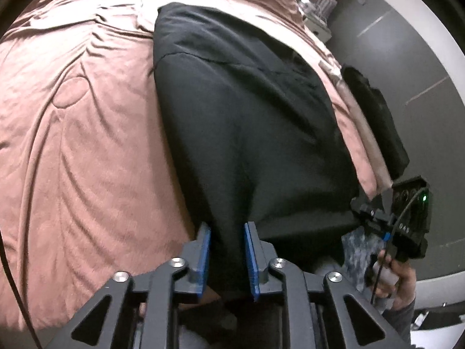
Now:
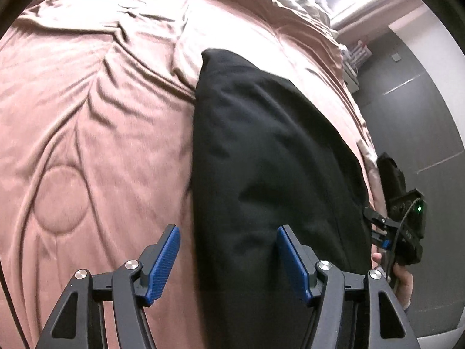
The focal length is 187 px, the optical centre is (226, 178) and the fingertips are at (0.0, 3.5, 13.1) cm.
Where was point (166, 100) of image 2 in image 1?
[135, 40]
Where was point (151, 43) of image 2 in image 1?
[121, 18]
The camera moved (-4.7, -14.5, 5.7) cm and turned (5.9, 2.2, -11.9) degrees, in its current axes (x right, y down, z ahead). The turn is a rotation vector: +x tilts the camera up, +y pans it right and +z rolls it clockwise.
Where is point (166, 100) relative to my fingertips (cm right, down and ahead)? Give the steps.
In image 1: (135, 40)
Lens distortion: too large to triangulate
Depth by eye ≈ 17.2 cm
Right of the camera ≈ -6.2 cm
Down from the camera ≈ -8.0 cm
Offset = (right, down, depth) - fingertips = (-6.2, -8.0, 17.2) - (0.0, 3.5, 13.1) = (-6.2, -11.5, 4.1) cm
If I closed now, would that point be between the fingertips? no
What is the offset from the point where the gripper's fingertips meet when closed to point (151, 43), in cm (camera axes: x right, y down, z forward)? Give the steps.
In image 1: (121, 18)
Lens distortion: too large to triangulate
Depth by eye ≈ 18.4 cm
Right of the camera ≈ -9.9 cm
Down from the camera ≈ -17.7 cm
Offset = (right, down, depth) - fingertips = (-9.9, -17.7, 18.4) - (0.0, 3.5, 13.1) = (-9.9, -21.2, 5.3) cm
If I closed now, would that point be between the fingertips? no
